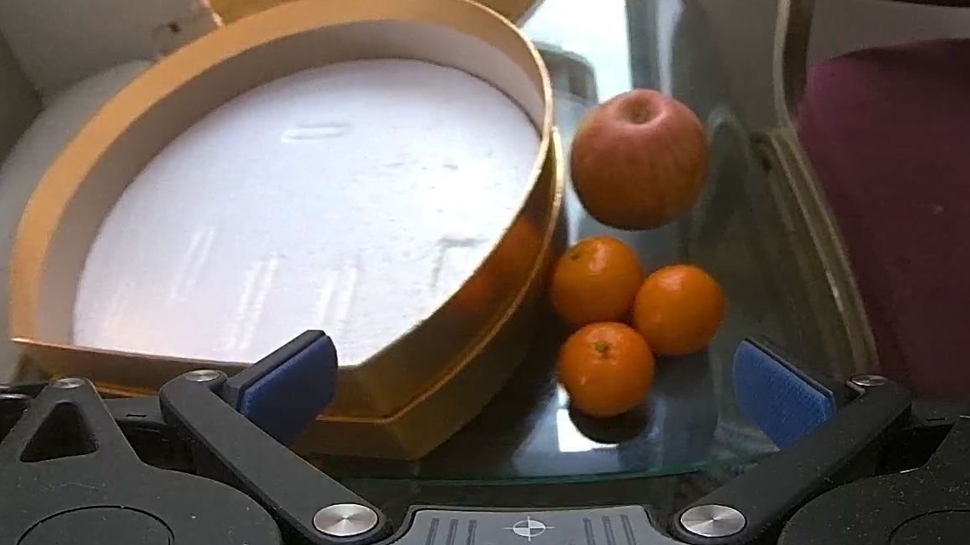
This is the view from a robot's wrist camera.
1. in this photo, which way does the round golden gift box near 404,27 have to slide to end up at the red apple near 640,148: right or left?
right
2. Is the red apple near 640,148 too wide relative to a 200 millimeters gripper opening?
no
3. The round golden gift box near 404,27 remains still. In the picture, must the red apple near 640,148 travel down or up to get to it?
up
